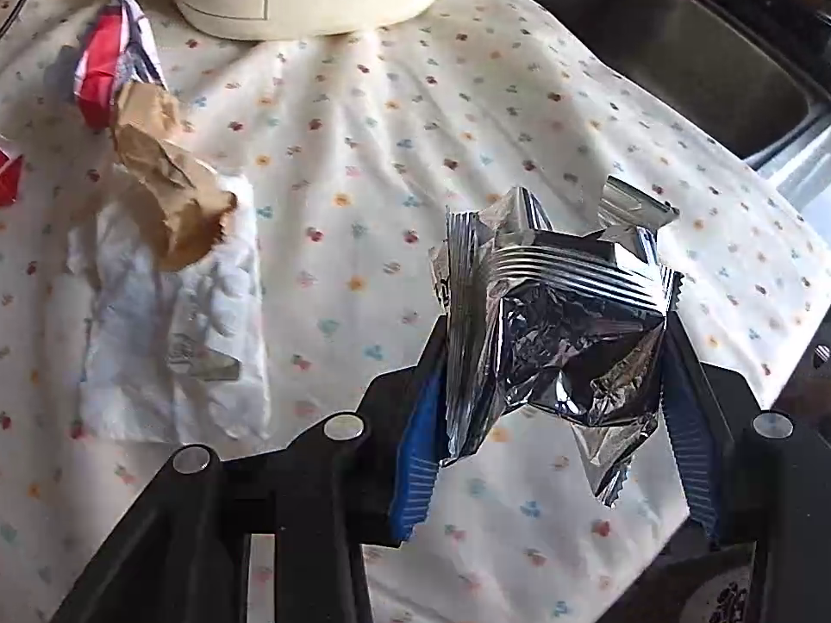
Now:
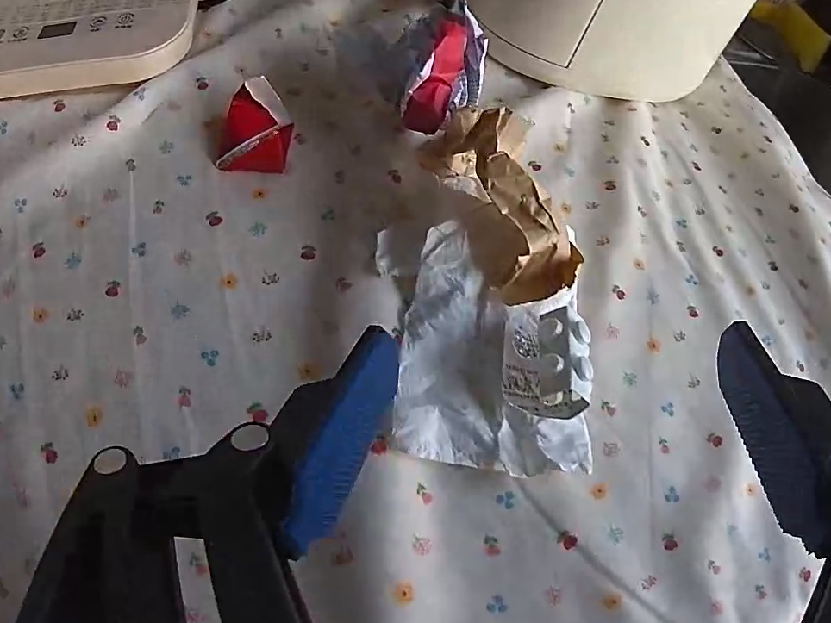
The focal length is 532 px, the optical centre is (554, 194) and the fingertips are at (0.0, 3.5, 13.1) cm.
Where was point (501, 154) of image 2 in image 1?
[125, 127]
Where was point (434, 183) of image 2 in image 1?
[111, 171]
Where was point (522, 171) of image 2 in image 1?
[149, 138]
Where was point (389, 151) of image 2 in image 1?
[92, 154]
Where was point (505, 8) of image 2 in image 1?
out of view
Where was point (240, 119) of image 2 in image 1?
out of view
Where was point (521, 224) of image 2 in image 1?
[156, 189]
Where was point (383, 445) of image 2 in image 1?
[79, 431]
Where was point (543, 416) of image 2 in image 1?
[216, 381]
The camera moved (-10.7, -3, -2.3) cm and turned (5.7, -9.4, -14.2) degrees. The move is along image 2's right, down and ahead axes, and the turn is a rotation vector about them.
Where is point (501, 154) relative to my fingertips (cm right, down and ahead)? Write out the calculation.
Match in image 1: (125, 127)
Lens distortion: too large to triangulate
Depth ≈ 20.4 cm
Right of the camera = (x - centre x) * depth / focal length = (501 - 554) * 20.4 / 532 = -2.0 cm
Down from the camera = (y - centre y) * depth / focal length = (154 - 194) * 20.4 / 532 = -1.5 cm
From the fingertips = (right, down, depth) - fingertips = (-2.0, -1.5, 20.4) - (0.0, 3.5, 13.1) = (-2.0, -5.0, 7.3) cm
Between the fingers? no
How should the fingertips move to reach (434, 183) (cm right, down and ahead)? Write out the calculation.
Match in image 1: (111, 171)
Lens distortion: too large to triangulate
Depth ≈ 23.0 cm
Right of the camera = (x - centre x) * depth / focal length = (434 - 554) * 23.0 / 532 = -5.2 cm
Down from the camera = (y - centre y) * depth / focal length = (183 - 194) * 23.0 / 532 = -0.5 cm
From the fingertips = (right, down, depth) - fingertips = (-5.2, -0.5, 23.0) - (0.0, 3.5, 13.1) = (-5.2, -4.0, 9.9) cm
Between the fingers? no
